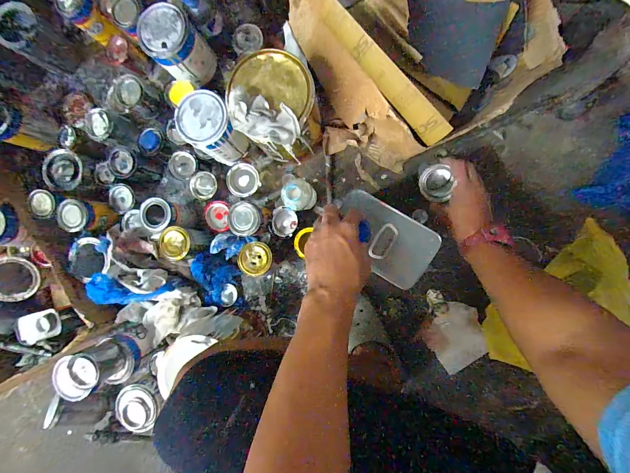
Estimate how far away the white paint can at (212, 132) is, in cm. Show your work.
Edges: (187, 95), (232, 165)
True span ≈ 17.5 cm
Apparent span = √((232 - 187)² + (165 - 95)²) = 83 px
Focal length ≈ 290 px
Distance from the camera = focal length · true span / apparent span = 290 · 17.5 / 83 = 61.1 cm
